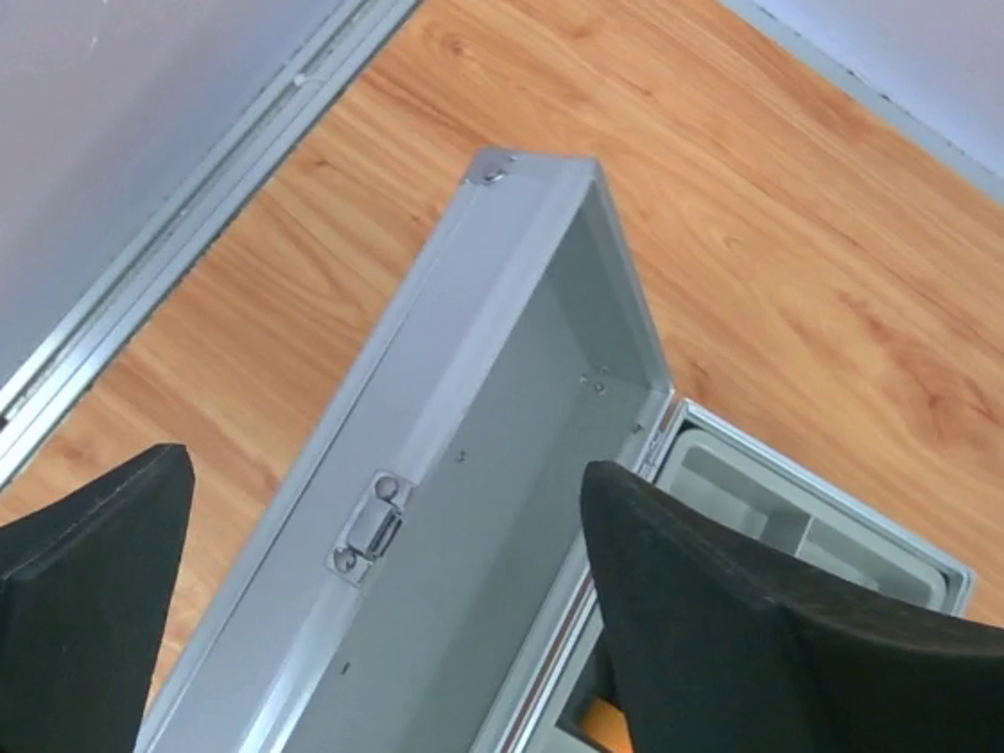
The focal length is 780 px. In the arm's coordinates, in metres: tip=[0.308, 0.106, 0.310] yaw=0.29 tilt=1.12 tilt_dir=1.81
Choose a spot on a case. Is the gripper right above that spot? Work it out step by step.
Case: pixel (380, 671)
Where the gripper would land: (362, 495)
Offset right in the picture: about 0.016 m
Offset up in the picture: about -0.057 m
Picture right, in the arm's axes = (cos(yaw), sin(yaw)) = (cos(0.29), sin(0.29)) = (0.958, 0.286)
Picture up, in the arm's axes = (-sin(yaw), cos(yaw)) = (-0.286, 0.958)
Move = offset right * picture right + offset up * picture up = 0.016 * (0.958, 0.286) + (-0.057) * (-0.286, 0.958) = (0.032, -0.050) m
Target = tip + move = (0.308, 0.106) + (0.032, -0.050) = (0.340, 0.056) m
Distance to move = sqrt(0.032^2 + (-0.050)^2) = 0.059 m
Lined up (within 0.02 m)? 0.059 >= 0.02, so no
